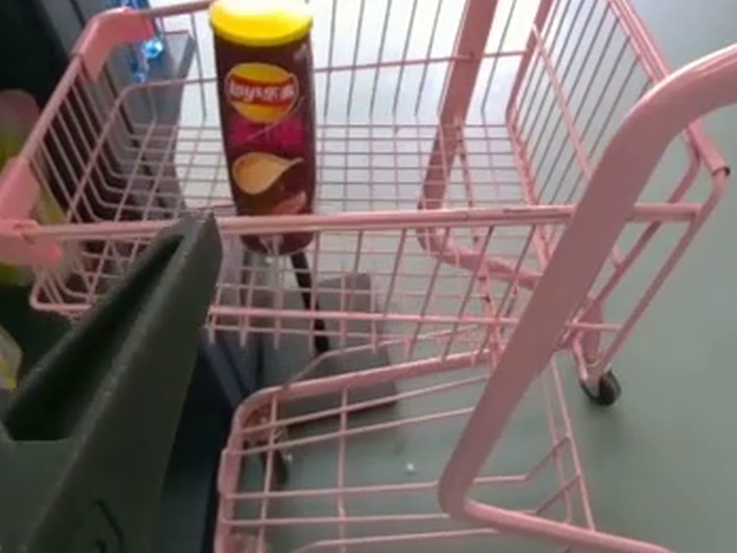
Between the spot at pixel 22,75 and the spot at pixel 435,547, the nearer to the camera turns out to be the spot at pixel 22,75.
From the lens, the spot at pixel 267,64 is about 415 millimetres away.
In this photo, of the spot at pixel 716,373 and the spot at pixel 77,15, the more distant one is the spot at pixel 716,373.
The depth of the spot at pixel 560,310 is 384 millimetres.
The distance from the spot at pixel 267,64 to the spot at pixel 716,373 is 877 millimetres.
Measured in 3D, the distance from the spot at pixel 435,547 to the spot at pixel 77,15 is 713 millimetres.
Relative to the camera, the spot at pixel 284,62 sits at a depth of 417 millimetres.
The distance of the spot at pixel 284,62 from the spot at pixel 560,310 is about 219 millimetres.
